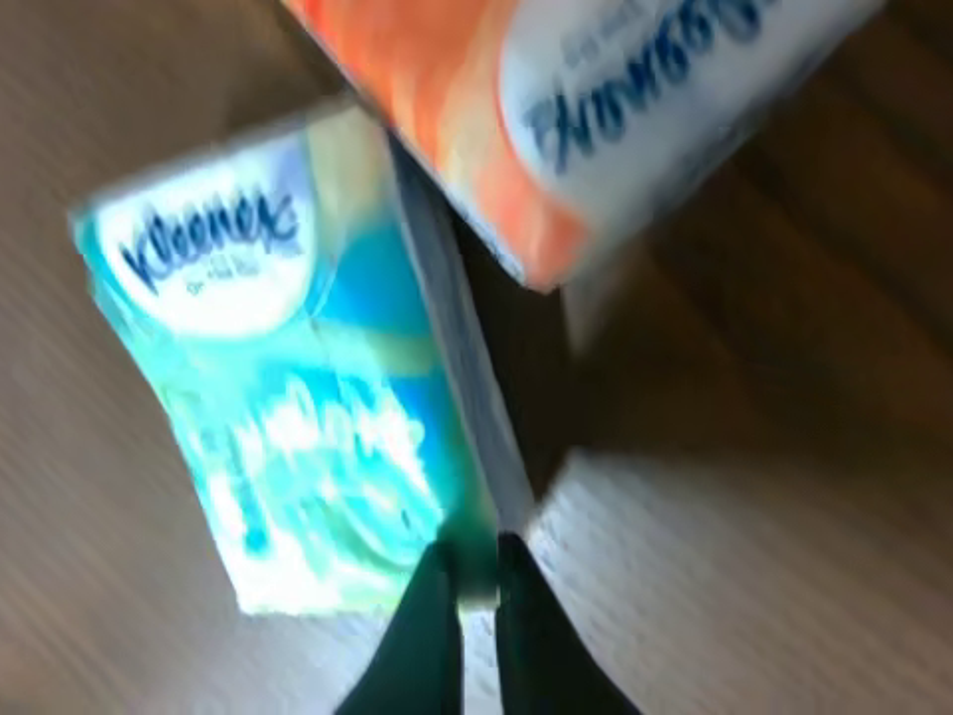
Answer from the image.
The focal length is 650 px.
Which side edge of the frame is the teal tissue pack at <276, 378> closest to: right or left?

left

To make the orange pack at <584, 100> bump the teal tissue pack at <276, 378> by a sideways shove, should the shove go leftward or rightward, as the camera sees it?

leftward

